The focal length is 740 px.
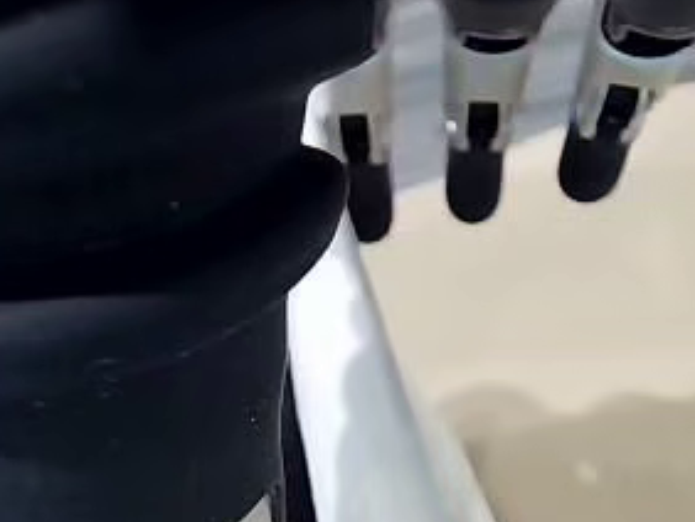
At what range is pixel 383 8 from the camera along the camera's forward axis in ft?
0.275

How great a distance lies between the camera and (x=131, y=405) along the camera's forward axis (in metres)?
0.059

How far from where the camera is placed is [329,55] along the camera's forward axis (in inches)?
2.24

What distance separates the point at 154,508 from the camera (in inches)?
2.55

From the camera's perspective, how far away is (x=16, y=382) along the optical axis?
0.175ft

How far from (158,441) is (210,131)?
0.084ft

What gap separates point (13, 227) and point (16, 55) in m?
0.011

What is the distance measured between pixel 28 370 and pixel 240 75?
24 millimetres

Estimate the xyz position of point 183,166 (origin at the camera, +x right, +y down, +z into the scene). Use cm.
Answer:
(-1.1, -0.6, 5.3)

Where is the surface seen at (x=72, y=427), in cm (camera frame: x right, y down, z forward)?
(-2.0, 1.2, 5.9)

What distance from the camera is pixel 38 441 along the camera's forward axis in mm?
59

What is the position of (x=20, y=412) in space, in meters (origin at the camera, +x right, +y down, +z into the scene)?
(-0.023, 0.011, 0.057)

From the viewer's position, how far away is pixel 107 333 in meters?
0.053

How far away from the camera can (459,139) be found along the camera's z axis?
0.428 ft

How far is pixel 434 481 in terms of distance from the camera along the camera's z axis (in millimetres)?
125
